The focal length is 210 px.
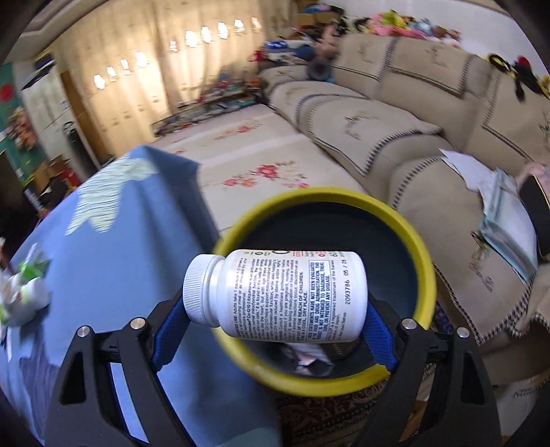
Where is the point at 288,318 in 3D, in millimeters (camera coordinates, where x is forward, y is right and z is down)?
(82, 6, 39)

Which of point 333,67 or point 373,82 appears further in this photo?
point 333,67

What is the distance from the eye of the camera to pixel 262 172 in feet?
3.794

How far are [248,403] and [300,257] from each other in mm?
137

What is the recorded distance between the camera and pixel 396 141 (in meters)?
0.696

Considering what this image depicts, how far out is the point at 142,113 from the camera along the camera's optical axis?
2.006m

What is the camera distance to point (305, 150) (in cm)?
125.1

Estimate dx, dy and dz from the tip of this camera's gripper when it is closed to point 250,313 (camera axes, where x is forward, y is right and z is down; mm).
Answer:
(-46, -11, 0)

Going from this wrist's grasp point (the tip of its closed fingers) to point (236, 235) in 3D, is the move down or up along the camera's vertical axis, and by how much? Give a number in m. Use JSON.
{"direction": "up", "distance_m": 0.025}

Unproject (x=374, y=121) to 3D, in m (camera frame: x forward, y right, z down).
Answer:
(0.799, 0.460, -0.472)

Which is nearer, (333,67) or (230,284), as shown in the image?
(230,284)

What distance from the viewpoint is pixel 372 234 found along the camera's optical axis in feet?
0.841

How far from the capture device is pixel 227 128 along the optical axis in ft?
5.637

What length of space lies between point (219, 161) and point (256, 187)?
442 mm

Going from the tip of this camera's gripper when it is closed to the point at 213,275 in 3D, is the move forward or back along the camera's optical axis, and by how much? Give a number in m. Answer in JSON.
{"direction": "back", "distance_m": 0.037}

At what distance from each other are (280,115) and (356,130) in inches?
43.92

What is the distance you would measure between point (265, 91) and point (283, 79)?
0.886 ft

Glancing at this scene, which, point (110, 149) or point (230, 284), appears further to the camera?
point (110, 149)

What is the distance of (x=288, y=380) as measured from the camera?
5.18 inches

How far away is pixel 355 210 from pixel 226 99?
2.350m

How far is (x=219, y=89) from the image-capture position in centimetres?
206.2

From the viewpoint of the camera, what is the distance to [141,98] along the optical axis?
188.7cm

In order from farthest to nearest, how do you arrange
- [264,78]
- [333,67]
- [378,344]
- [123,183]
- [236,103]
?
1. [236,103]
2. [264,78]
3. [333,67]
4. [123,183]
5. [378,344]

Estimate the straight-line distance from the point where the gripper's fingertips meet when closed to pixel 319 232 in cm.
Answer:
18.1

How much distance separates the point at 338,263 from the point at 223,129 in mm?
1909

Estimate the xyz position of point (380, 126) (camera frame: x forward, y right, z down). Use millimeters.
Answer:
(767, 469, -436)

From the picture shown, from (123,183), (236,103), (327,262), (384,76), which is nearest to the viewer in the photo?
(327,262)
